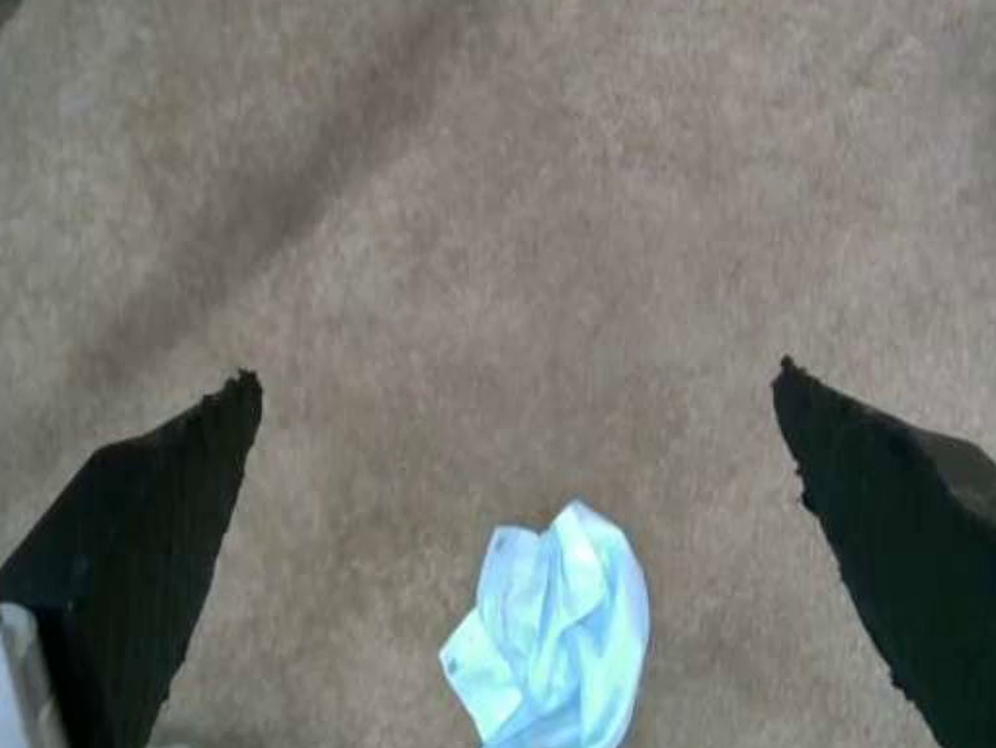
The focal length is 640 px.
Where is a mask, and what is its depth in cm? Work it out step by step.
Position in the image: (553, 653)
Opposite edges: (448, 680), (650, 624)
Span in the image = √((650 - 448)² + (680 - 624)²) = 210 px
Real span ≈ 11.3 cm
Depth = focal length · real span / span in the image = 640 · 11.3 / 210 = 34.4 cm
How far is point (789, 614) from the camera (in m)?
0.298
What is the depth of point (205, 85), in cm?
48.0
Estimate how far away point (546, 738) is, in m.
0.311
